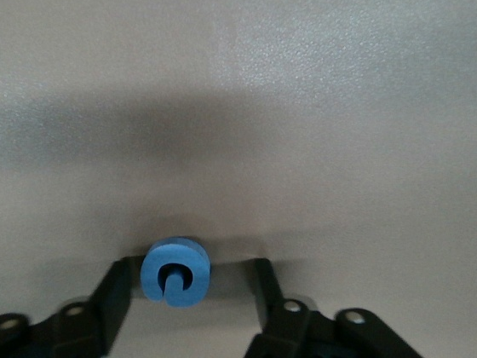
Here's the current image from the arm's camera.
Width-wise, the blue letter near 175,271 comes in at 0.030 meters.
